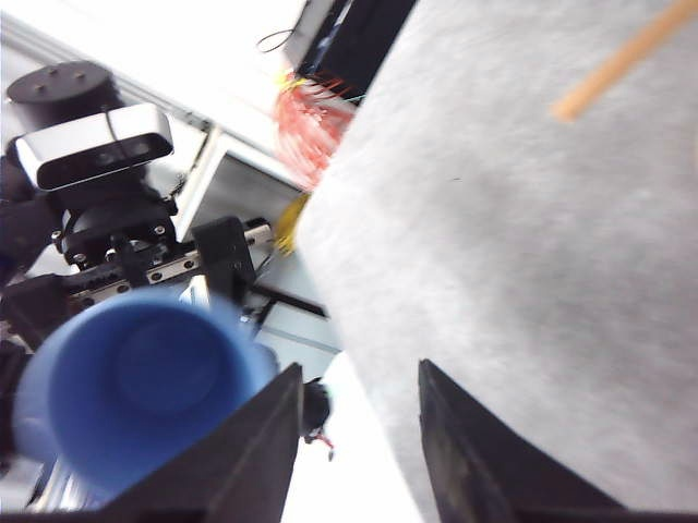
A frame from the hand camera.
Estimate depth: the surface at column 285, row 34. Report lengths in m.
1.978 m
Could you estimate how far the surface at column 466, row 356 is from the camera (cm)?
43.1 cm
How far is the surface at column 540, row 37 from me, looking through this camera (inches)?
20.0 in
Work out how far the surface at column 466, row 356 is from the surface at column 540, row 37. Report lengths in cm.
33.4 cm
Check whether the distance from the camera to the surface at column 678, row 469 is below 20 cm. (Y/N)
N
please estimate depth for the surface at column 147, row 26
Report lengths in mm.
1866 mm
